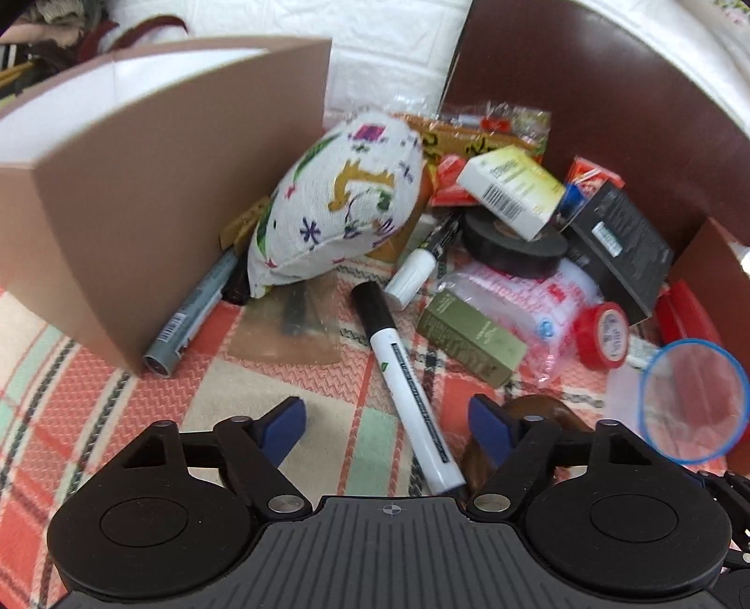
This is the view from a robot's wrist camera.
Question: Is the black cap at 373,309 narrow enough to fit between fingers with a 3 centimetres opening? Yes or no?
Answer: yes

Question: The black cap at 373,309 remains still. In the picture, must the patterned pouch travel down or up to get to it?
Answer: down

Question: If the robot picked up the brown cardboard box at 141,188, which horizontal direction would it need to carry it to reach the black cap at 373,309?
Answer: right

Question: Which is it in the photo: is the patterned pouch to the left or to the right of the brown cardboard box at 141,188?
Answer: right

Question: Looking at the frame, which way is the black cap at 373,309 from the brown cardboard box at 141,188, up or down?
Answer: down

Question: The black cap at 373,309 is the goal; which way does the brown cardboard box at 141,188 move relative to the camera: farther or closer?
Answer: farther

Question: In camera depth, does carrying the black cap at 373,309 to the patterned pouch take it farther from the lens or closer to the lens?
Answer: closer

